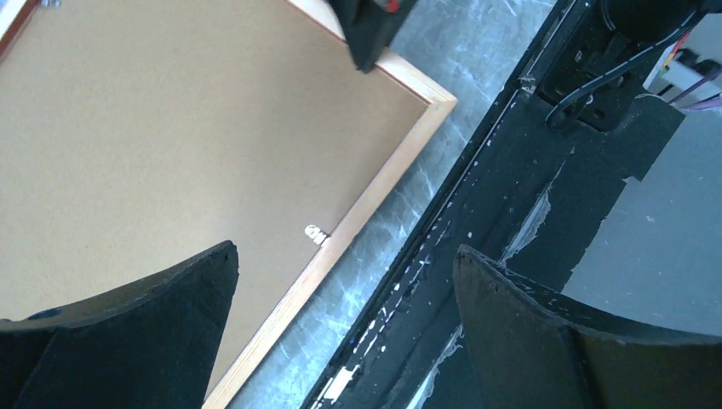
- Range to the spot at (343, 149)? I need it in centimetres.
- 30.0 cm.
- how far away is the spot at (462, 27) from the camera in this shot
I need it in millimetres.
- 314 mm.
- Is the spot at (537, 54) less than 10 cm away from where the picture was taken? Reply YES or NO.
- NO.
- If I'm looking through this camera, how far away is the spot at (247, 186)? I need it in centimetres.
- 30.9 cm.
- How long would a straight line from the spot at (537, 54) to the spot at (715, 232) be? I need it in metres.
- 0.202 m.
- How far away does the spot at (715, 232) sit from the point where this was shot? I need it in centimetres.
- 29.1 cm.
